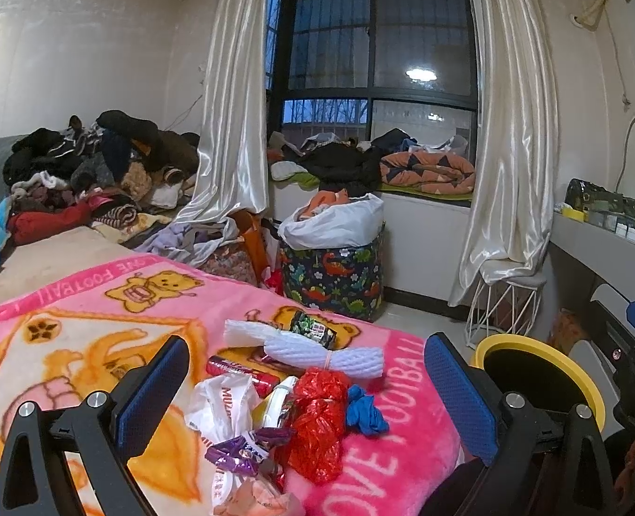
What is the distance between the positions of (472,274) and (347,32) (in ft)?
7.52

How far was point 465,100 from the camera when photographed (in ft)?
5.79

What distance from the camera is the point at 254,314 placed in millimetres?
489

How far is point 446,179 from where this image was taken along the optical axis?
139.9 cm

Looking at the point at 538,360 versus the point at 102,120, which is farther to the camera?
the point at 102,120

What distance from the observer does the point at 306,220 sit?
1264 millimetres

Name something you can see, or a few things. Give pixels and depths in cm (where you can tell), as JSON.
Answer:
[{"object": "fuzzy pink blanket", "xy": [46, 338]}, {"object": "crinkly red wrapper", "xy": [320, 418], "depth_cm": 25.2}]

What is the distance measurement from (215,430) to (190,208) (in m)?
1.63

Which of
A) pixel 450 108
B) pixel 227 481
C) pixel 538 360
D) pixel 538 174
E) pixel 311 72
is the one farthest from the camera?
pixel 311 72

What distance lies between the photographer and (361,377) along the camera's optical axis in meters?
0.32

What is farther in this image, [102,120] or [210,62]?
[210,62]

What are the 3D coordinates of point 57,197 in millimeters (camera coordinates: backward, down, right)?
(-1028, -325, -1349)

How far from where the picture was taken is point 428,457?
0.817 feet

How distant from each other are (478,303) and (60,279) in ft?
5.63

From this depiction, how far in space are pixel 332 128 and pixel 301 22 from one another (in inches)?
49.39

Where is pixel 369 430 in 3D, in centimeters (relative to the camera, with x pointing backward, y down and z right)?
(-26.2, 18.1, 5.7)

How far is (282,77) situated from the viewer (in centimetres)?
237.1

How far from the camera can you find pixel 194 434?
23.6cm
